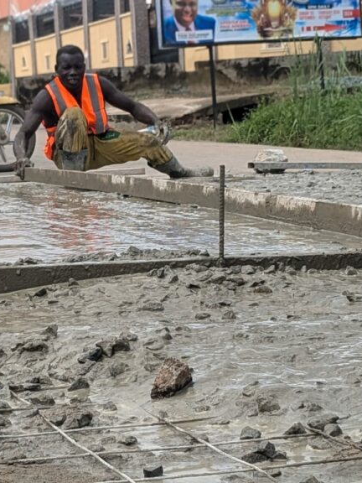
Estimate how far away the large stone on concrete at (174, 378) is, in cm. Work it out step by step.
Opposite edges: (154, 379), (192, 379)
True size ≈ 10.8 cm
Size in pixels = 192 − 154 = 38 px
Focal length ≈ 1170 px
Depth = focal length × true size / size in pixels = 1170 × 10.8 / 38 = 332.5 cm
